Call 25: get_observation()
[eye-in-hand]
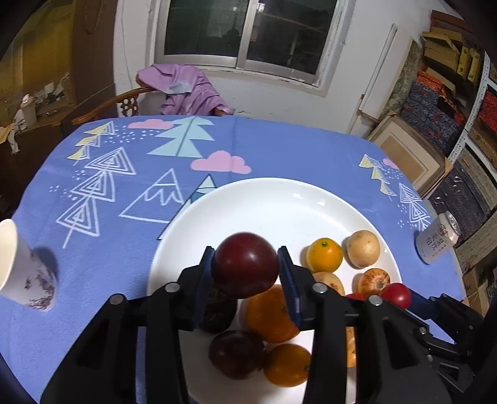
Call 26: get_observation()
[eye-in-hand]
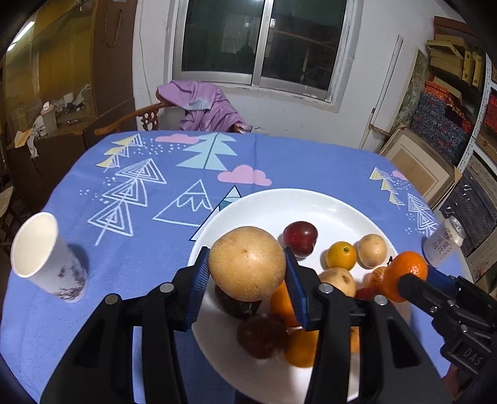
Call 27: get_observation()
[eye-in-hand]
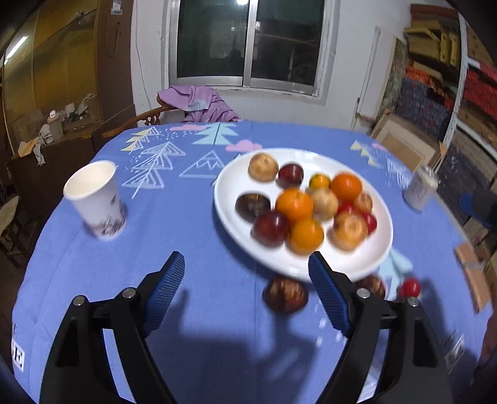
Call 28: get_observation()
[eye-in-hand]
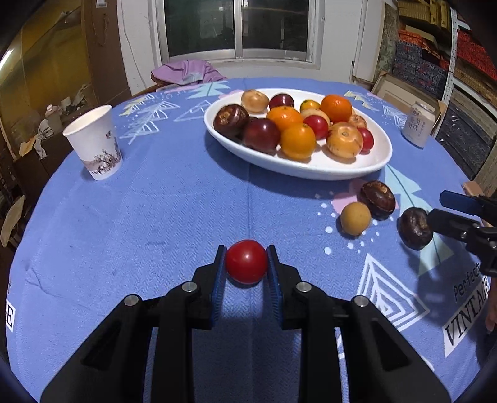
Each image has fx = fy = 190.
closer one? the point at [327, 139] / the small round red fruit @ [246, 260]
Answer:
The small round red fruit @ [246, 260]
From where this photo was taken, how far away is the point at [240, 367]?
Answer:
Around 85 mm
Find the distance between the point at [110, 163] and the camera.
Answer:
Around 198 mm
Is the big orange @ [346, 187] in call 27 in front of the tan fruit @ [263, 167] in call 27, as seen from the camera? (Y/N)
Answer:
Y
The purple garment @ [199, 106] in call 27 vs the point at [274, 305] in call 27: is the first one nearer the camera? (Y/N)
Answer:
N
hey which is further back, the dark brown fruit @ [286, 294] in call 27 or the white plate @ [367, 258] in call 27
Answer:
The white plate
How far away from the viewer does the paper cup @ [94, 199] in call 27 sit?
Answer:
Around 154 mm
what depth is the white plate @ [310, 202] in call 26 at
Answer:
Around 252 mm
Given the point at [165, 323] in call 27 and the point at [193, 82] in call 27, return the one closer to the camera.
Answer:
The point at [165, 323] in call 27
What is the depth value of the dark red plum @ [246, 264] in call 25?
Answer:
Around 92 mm
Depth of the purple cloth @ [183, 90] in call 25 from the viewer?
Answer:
Around 707 mm
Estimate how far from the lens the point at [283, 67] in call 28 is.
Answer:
Around 1065 mm
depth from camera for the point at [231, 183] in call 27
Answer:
Around 270 mm
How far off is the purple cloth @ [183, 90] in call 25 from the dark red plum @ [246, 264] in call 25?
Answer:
Around 860 mm
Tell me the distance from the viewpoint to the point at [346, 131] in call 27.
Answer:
Around 572 mm
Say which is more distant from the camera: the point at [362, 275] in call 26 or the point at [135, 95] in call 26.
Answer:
The point at [135, 95] in call 26
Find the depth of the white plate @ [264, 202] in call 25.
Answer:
Around 218 mm
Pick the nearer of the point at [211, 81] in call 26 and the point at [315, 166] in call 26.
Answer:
The point at [315, 166] in call 26
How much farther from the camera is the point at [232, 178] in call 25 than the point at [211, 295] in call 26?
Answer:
103 mm
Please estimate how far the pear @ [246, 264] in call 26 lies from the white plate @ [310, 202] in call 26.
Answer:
Around 184 mm
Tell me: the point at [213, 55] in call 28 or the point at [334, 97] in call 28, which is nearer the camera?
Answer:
The point at [334, 97] in call 28
